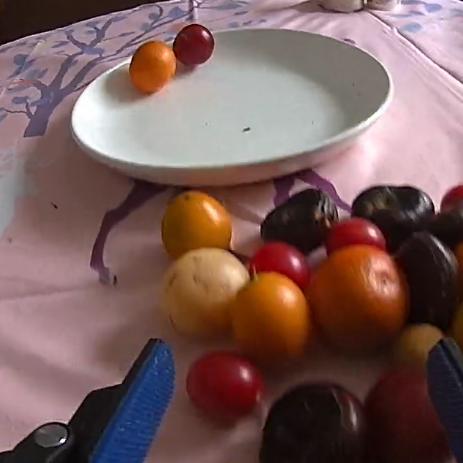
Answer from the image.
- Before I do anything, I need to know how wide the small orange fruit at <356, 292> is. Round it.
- 4 cm
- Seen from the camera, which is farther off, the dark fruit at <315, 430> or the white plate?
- The white plate
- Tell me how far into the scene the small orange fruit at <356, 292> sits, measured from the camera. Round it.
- 18 cm
